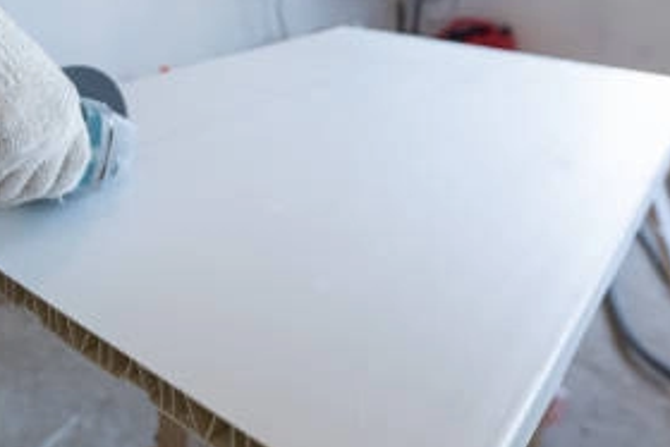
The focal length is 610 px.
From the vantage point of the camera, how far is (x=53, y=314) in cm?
43

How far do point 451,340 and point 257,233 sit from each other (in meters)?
0.19

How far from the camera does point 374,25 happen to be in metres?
2.75

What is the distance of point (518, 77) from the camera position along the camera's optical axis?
989mm

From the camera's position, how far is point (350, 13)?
8.37 ft

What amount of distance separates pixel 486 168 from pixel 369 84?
30 cm

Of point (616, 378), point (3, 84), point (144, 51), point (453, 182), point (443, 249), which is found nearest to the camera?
point (3, 84)

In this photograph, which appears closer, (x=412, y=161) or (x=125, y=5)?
(x=412, y=161)

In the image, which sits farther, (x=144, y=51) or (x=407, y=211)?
(x=144, y=51)

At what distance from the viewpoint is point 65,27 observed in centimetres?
147

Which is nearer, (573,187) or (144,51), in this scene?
(573,187)

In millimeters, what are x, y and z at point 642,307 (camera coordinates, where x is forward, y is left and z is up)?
(1630, -722, -182)

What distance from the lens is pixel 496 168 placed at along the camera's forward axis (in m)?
0.68

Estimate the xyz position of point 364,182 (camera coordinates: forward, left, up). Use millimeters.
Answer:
(627, -26, 45)

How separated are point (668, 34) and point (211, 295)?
8.28 feet

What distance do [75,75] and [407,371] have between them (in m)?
0.44

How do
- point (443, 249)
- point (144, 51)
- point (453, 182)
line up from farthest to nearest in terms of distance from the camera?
point (144, 51), point (453, 182), point (443, 249)

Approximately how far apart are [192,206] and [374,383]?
0.25 m

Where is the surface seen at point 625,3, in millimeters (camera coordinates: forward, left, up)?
(2454, -1119, 876)

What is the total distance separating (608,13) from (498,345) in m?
2.47

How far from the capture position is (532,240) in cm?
55

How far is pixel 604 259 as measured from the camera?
21.1 inches

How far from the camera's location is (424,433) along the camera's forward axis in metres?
0.36
